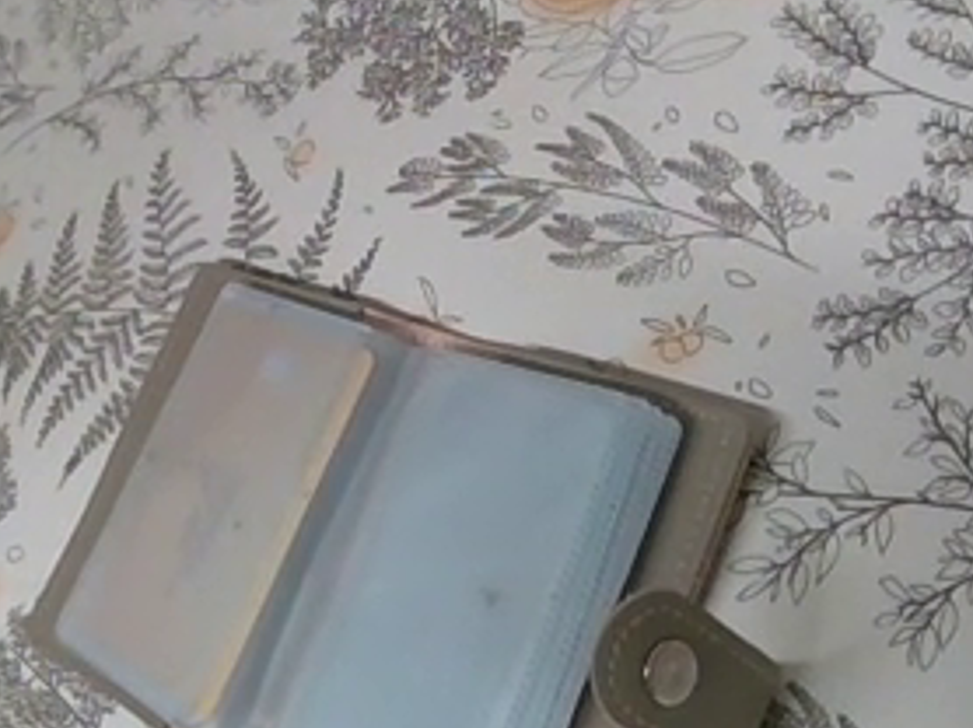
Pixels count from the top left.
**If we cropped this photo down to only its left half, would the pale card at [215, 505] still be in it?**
yes

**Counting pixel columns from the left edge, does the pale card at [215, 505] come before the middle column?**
yes

